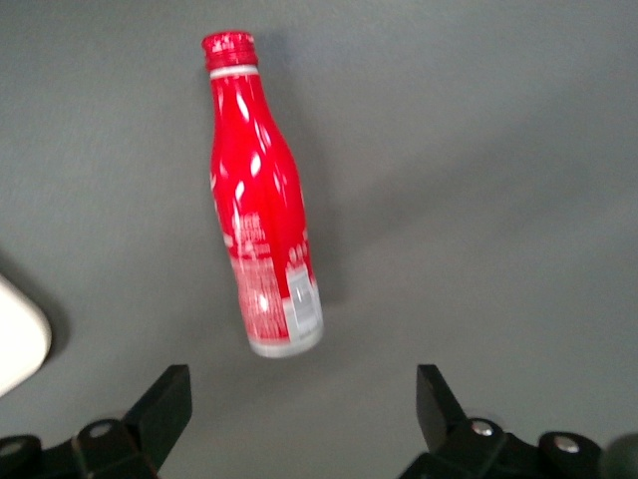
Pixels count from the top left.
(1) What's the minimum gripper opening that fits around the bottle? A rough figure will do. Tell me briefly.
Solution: I'd say 5cm.
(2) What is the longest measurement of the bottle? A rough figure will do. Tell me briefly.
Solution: Looks like 18cm.
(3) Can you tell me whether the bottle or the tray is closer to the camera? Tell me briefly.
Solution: The bottle is closest.
